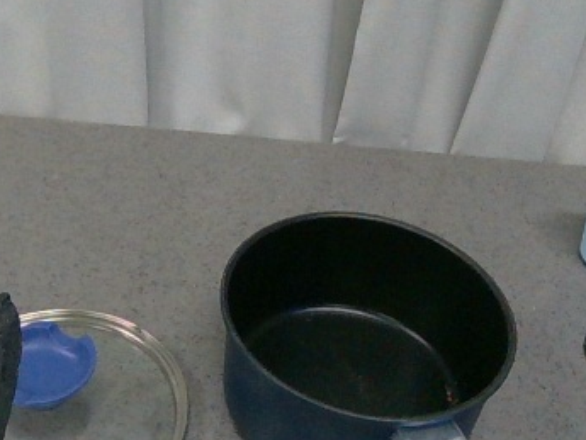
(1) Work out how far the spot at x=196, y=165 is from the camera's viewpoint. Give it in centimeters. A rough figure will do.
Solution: ~66 cm
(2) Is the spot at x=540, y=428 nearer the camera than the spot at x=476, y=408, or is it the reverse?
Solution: The spot at x=476, y=408
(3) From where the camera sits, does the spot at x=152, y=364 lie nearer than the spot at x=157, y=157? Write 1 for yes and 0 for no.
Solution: 1
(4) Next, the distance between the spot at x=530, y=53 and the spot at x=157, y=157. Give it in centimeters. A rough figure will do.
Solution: ~37 cm
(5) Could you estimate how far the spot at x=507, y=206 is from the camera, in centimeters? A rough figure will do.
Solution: ~66 cm
